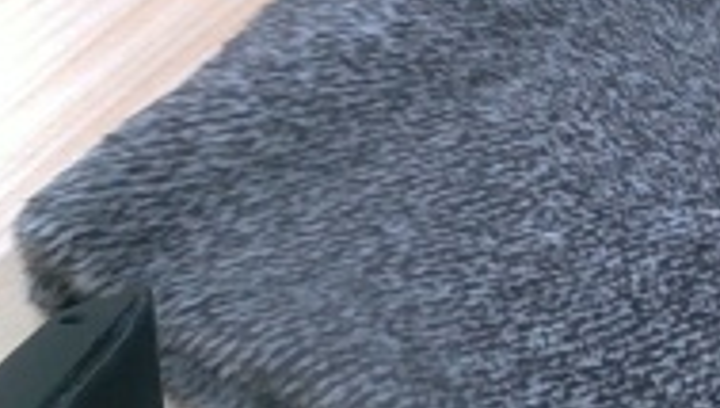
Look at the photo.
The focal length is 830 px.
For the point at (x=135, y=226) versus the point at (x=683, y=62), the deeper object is the point at (x=683, y=62).
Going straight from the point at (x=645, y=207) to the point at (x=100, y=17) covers 13 cm.
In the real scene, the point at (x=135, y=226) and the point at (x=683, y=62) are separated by 11 cm, point to point.
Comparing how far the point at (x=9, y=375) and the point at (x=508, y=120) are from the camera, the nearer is the point at (x=9, y=375).
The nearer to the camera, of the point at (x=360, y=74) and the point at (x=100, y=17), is the point at (x=360, y=74).
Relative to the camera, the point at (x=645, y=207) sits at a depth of 14 cm.
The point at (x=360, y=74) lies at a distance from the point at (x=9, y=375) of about 9 cm.
